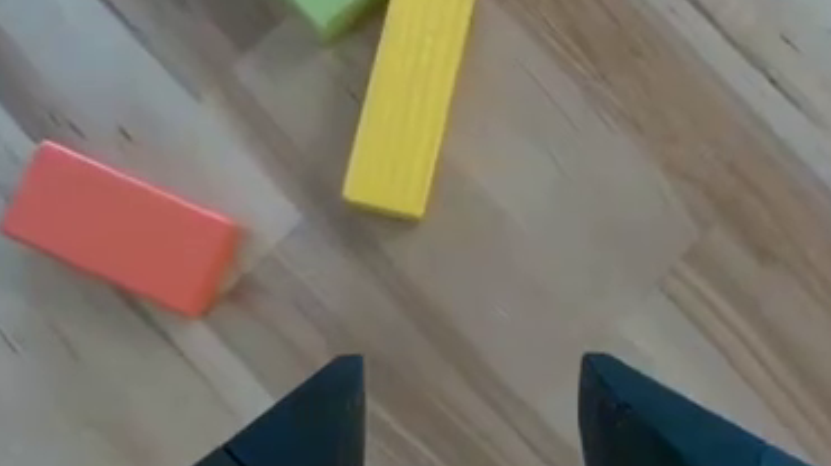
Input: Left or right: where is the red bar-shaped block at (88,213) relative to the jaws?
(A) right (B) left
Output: (B)
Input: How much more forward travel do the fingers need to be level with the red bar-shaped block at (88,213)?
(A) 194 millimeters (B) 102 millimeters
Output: (B)
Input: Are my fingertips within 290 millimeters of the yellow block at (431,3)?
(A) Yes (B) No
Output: (A)
